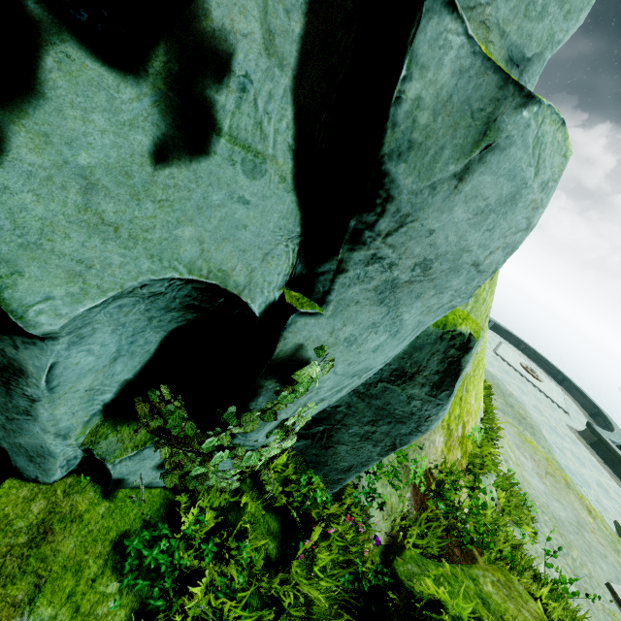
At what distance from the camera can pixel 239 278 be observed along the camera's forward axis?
2012mm

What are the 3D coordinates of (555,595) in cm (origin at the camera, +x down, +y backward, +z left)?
(464, -505, -399)

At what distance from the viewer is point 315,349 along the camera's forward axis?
2.29 metres

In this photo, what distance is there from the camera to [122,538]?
8.59 ft

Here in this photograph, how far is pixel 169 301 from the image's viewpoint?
6.82 feet

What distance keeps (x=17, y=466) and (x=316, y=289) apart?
2817 mm

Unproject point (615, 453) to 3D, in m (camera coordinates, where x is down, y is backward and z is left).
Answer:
(7.56, -16.41, -16.12)

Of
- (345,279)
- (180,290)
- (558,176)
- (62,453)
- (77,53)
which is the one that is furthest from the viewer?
(62,453)

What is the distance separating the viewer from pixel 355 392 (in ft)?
11.9

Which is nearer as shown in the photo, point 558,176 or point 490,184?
point 490,184

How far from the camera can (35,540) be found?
2.34m

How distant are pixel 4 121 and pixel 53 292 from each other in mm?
731

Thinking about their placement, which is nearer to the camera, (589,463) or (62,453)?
(62,453)

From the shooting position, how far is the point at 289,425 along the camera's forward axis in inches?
116

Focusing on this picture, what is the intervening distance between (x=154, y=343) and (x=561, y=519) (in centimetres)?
1168

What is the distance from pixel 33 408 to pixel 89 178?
174 cm

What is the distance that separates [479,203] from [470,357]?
188cm

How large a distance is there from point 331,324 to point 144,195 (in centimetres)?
144

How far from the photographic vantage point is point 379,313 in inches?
98.7

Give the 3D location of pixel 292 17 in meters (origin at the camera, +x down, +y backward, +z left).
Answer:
(-1.57, -1.67, 0.10)

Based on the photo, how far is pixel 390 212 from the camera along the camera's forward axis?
1.96 m

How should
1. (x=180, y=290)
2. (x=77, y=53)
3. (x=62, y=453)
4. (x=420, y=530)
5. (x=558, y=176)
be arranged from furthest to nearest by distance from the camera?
1. (x=420, y=530)
2. (x=62, y=453)
3. (x=558, y=176)
4. (x=180, y=290)
5. (x=77, y=53)

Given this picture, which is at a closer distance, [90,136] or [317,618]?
[90,136]
